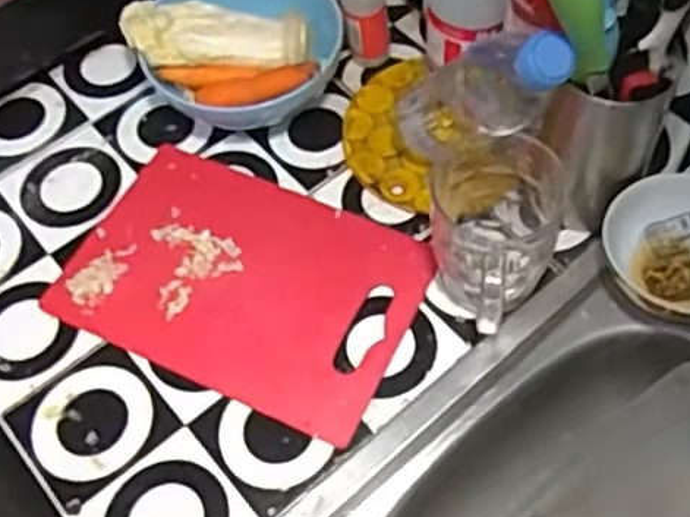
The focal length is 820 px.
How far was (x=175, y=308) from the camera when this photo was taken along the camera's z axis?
64.0 centimetres

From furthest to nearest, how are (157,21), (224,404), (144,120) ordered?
(144,120) → (157,21) → (224,404)

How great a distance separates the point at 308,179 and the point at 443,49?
159 mm

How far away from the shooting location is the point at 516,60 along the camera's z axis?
48.5 cm

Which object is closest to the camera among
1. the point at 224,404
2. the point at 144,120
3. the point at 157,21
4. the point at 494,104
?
the point at 494,104

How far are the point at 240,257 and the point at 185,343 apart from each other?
8.0cm

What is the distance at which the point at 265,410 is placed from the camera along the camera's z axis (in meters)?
0.60

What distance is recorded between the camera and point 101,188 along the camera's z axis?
2.357ft

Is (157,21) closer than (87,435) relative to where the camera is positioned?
No

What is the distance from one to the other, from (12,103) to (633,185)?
546mm

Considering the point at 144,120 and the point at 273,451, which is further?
the point at 144,120

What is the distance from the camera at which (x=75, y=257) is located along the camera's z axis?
676mm

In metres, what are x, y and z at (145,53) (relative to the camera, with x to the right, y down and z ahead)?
(-0.162, -0.168, 0.680)

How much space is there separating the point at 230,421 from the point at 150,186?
222mm

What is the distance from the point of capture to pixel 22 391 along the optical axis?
2.058 ft

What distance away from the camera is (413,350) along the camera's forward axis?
619mm

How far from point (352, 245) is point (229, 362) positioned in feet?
0.43

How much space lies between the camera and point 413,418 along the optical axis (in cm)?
57.4

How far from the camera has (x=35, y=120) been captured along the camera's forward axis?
2.473 feet

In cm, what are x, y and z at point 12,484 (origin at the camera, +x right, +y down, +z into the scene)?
(-54.1, 36.9, 138.1)

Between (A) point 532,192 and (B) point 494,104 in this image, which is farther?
(A) point 532,192

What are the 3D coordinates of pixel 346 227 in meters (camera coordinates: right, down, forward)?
(0.001, -0.025, 0.665)

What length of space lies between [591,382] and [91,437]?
1.221ft
